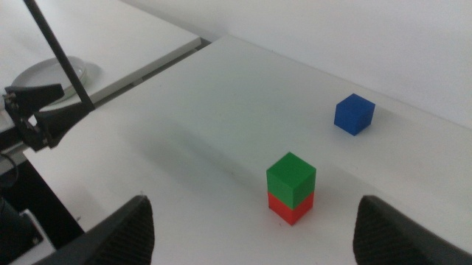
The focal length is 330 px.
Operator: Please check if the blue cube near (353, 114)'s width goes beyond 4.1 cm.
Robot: yes
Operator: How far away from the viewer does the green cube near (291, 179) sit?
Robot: The camera is separated from the green cube near (291, 179) by 44.6 cm.
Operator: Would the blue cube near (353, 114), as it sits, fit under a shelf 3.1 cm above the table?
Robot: no
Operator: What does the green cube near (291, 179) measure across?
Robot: The true width of the green cube near (291, 179) is 7.0 cm.
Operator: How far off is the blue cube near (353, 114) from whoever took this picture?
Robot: The distance from the camera to the blue cube near (353, 114) is 60.1 cm.
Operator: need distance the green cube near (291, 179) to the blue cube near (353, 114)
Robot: The estimated distance from the blue cube near (353, 114) to the green cube near (291, 179) is 23.0 cm.
